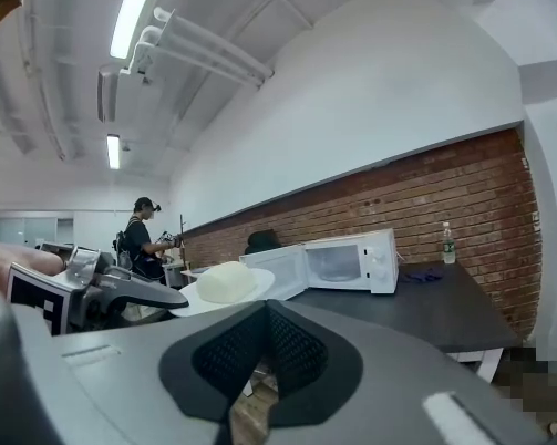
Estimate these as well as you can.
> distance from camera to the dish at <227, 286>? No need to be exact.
22 cm
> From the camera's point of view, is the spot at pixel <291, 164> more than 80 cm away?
yes
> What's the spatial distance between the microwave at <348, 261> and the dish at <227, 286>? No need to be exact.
74 cm
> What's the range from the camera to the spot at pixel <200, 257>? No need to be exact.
303 cm
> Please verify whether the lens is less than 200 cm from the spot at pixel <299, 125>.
yes
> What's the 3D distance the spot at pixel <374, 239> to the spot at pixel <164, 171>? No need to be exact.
492 cm
